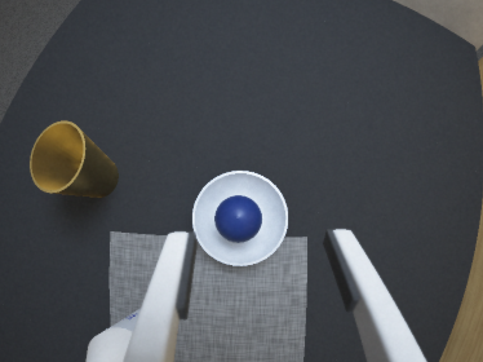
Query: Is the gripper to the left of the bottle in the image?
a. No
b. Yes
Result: a
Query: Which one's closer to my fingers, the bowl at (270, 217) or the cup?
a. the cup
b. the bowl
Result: b
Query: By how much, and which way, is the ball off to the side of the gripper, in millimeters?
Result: Left: 4 millimetres.
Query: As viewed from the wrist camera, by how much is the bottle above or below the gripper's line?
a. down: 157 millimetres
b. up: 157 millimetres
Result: a
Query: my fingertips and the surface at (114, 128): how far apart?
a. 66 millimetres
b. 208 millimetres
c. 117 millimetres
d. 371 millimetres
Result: d
